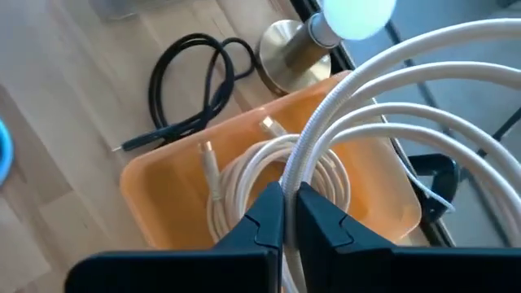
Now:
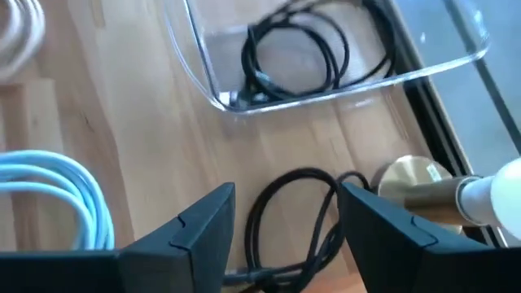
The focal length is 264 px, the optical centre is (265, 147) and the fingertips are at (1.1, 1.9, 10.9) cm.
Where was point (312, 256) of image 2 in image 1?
[206, 107]
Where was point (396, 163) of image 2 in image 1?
[272, 27]
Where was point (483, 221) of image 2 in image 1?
[331, 43]
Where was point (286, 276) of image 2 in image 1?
[187, 127]
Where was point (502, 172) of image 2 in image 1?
out of view
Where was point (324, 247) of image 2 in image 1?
[215, 97]
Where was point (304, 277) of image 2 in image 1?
[200, 123]
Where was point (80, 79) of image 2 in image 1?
out of view
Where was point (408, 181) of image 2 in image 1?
[283, 40]
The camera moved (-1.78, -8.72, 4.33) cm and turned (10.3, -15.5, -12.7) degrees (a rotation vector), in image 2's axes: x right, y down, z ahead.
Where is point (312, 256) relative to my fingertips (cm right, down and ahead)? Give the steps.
In image 1: (206, 107)
Lens distortion: small
Without the rotation = (206, 107) rotated by (-10.3, 15.5, 12.7) degrees = (283, 151)
Parallax in y = 151 - 256 = -105 px
Pixels from centre = 151 - 147 = 4 px
Depth = (focal length * move down - pixels from centre * move ahead) / parallax = (264 * (-8.72) - 4 * 4.33) / (-105) = (-2302.08 - 17.32) / (-105) = -2319.4 / (-105) = 22.1 cm
Right of the camera = (x - centre x) * depth / focal length = (312 - 265) * 22.1 / 264 = 3.9 cm
Down from the camera = (y - centre y) * depth / focal length = (256 - 147) * 22.1 / 264 = 9.1 cm
Offset = (right, down, depth) - fingertips = (3.9, 9.1, 22.1) - (1.1, 1.9, 10.9) = (2.8, 7.2, 11.2) cm
Between the fingers? no
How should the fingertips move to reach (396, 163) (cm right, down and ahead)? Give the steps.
In image 1: (272, 27)
Lens distortion: small
Without the rotation = (272, 27) rotated by (-10.3, 15.5, 12.7) degrees = (364, 88)
Parallax in y = 88 - 163 = -75 px
Pixels from centre = 88 - 147 = -59 px
Depth = (focal length * move down - pixels from centre * move ahead) / parallax = (264 * (-8.72) - (-59) * 4.33) / (-75) = (-2302.08 - (-255.47)) / (-75) = -2046.61 / (-75) = 27.3 cm
Right of the camera = (x - centre x) * depth / focal length = (396 - 265) * 27.3 / 264 = 13.5 cm
Down from the camera = (y - centre y) * depth / focal length = (163 - 147) * 27.3 / 264 = 1.7 cm
Offset = (right, down, depth) - fingertips = (13.5, 1.7, 27.3) - (1.1, 1.9, 10.9) = (12.4, -0.2, 16.4) cm
Between the fingers? no
